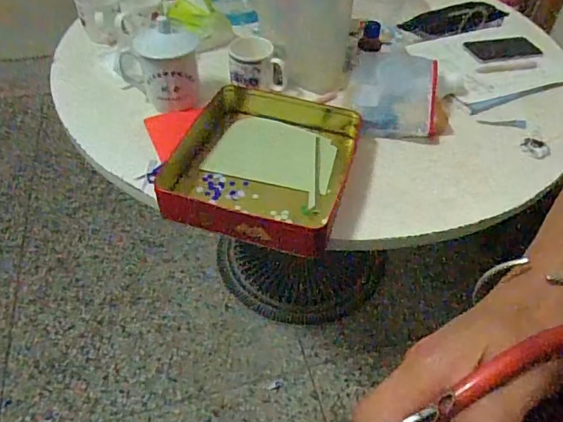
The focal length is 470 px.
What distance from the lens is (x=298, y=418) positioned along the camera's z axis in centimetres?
116.8

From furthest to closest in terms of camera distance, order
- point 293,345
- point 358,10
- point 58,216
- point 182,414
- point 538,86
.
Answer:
point 58,216 → point 293,345 → point 182,414 → point 358,10 → point 538,86

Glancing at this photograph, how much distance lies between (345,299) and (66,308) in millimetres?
791

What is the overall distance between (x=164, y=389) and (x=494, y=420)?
113.9 centimetres

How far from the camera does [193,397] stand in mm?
1205

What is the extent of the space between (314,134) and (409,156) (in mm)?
157

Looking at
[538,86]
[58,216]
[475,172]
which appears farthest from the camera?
[58,216]

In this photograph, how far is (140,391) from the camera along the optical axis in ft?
3.936

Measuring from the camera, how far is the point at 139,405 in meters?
1.178

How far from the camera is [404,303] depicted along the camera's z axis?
1325mm

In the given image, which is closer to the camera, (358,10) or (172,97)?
(172,97)

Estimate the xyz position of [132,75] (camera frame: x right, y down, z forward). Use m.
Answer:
(-0.251, -0.229, 0.793)

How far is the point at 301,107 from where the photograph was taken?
76.6cm

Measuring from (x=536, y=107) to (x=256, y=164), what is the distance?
533 millimetres

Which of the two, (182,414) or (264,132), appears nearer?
(264,132)

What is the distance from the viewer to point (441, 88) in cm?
84.2

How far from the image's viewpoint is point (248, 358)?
50.57 inches

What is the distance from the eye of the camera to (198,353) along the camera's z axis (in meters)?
1.286

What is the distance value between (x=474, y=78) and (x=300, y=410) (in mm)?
862

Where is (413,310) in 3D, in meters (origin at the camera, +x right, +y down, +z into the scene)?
(0.372, 0.278, 1.318)

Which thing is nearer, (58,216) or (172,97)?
(172,97)

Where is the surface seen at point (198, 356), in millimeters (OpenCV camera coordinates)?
(-222, 388, 1282)

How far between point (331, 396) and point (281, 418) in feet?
0.458
